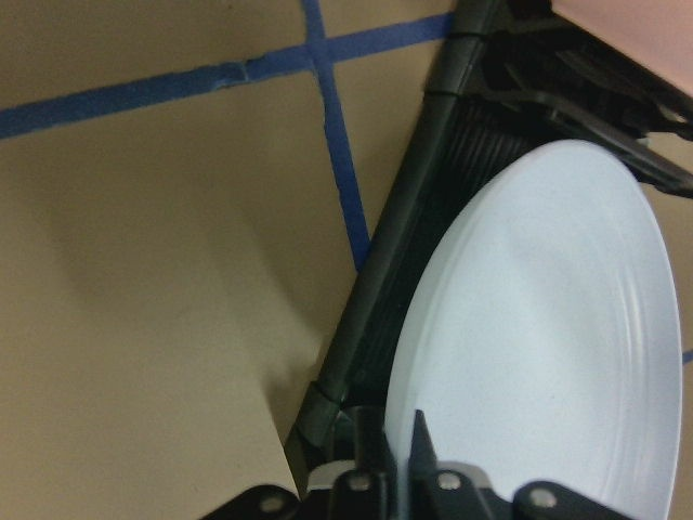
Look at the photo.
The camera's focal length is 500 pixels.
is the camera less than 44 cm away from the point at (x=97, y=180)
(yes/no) Yes.
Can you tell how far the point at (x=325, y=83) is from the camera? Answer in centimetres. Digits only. 20.9
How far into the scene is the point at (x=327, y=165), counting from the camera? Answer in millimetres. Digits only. 218
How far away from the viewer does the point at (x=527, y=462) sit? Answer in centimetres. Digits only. 20.7
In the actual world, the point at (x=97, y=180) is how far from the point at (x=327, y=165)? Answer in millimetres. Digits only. 91
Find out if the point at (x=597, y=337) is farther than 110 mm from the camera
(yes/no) Yes.
